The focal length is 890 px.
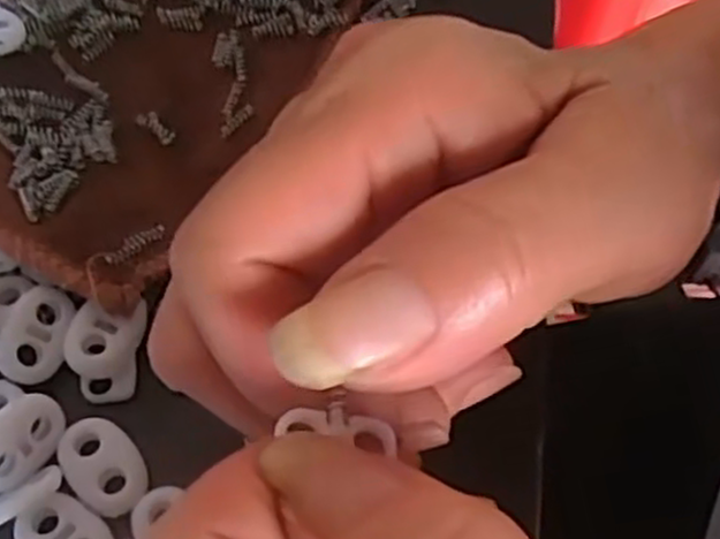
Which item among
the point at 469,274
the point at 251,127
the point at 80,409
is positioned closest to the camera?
the point at 469,274

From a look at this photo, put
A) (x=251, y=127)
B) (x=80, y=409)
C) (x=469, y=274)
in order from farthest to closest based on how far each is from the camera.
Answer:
(x=251, y=127)
(x=80, y=409)
(x=469, y=274)

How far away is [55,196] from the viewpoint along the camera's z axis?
0.693ft

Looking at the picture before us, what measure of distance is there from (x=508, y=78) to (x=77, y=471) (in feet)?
0.38

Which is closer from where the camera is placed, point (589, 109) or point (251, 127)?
point (589, 109)

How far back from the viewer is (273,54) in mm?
249

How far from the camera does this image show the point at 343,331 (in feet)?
0.39

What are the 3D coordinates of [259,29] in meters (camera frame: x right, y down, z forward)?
(-0.028, -0.067, 0.252)

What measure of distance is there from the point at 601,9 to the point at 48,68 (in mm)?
947

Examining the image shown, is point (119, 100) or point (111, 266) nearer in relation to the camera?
point (111, 266)

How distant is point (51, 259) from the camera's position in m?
0.20

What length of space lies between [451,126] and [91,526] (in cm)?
10.7

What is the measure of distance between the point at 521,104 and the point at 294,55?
0.12 metres

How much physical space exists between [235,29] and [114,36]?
3.4 cm

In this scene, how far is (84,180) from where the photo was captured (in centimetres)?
21.5

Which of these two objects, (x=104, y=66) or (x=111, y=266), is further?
(x=104, y=66)

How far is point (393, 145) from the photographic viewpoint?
5.28 inches

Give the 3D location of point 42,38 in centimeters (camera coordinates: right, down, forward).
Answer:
(-8.8, -6.4, 24.6)

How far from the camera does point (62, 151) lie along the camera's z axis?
22.2 centimetres

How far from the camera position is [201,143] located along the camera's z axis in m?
0.23

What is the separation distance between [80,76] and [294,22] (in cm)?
6.1

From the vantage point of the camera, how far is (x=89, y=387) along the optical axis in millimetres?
193

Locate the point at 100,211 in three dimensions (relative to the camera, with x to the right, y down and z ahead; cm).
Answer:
(-6.2, -1.4, 21.1)
